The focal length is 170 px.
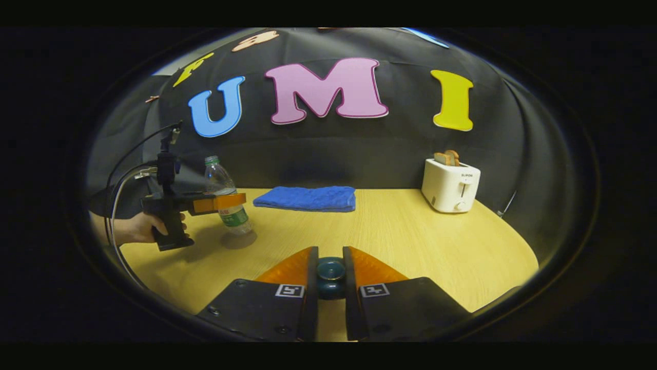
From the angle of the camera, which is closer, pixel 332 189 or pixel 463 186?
pixel 463 186

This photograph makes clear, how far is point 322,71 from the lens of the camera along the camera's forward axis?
0.405 meters

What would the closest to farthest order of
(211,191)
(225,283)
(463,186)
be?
(225,283) → (211,191) → (463,186)

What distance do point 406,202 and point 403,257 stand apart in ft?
0.941

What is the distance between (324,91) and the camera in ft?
1.460

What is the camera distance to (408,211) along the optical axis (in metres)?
0.457

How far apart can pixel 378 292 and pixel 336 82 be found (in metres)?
0.573

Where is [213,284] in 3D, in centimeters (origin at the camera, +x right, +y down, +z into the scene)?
(-22.0, 20.4, 20.1)

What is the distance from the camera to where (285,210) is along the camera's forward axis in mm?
532

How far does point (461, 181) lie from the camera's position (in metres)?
0.336

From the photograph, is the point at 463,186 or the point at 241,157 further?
the point at 241,157

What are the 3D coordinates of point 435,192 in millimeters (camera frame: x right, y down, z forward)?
(329, 12, 438)

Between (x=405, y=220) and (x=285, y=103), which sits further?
(x=285, y=103)

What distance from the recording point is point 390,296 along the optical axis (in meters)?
0.061

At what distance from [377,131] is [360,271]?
1.706ft

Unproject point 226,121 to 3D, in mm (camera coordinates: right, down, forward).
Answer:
(-426, -317, 525)

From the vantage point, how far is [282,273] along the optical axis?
0.093 meters

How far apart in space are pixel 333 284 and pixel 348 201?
1.370ft

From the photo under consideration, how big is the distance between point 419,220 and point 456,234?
0.120 m

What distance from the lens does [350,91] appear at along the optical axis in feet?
1.431

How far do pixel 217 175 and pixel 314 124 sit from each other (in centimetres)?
37.4

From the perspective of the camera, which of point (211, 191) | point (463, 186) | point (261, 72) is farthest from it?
point (261, 72)

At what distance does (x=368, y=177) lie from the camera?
0.626 m
